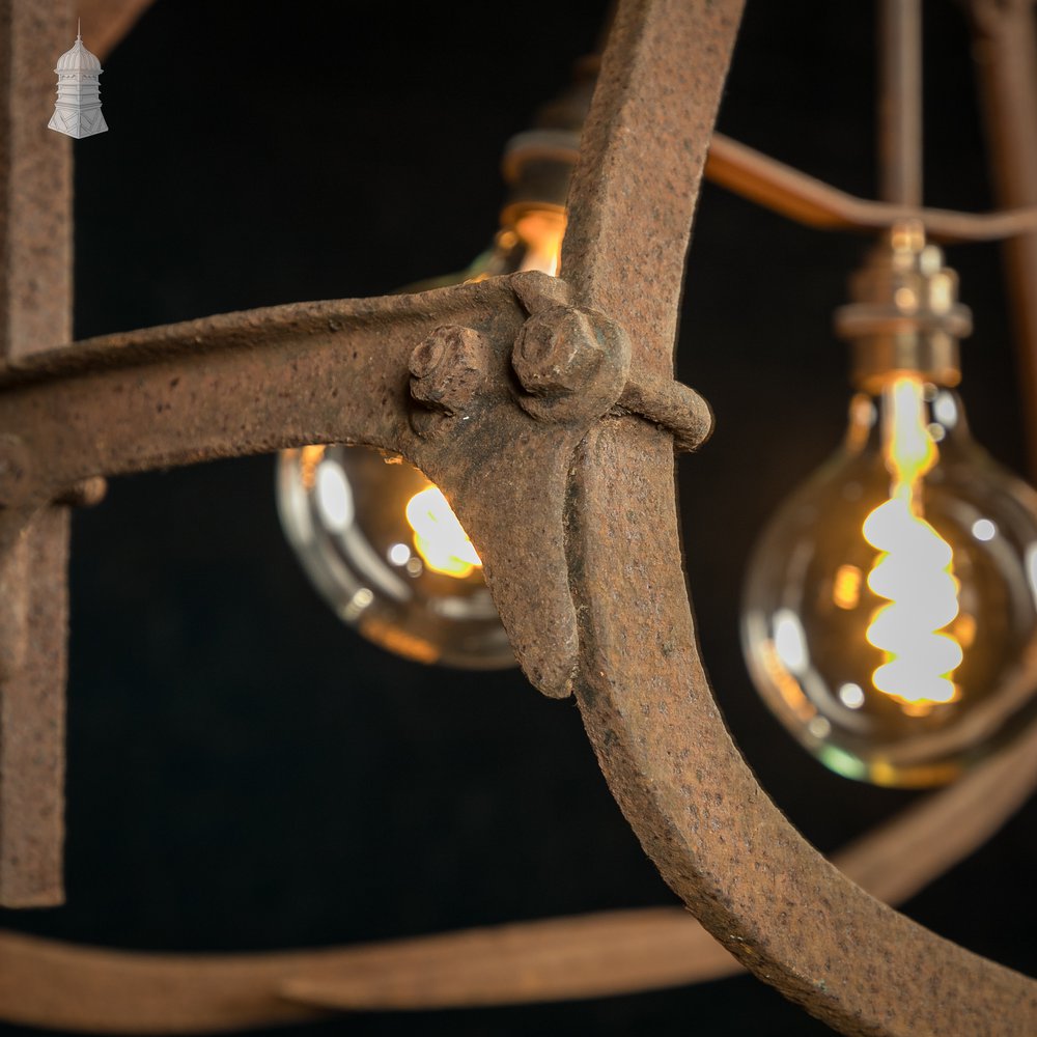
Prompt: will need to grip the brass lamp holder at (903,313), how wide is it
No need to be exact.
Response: approx. 5 cm

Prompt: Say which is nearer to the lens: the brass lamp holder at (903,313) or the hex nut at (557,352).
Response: the hex nut

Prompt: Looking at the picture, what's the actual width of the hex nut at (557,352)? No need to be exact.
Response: approx. 2 cm

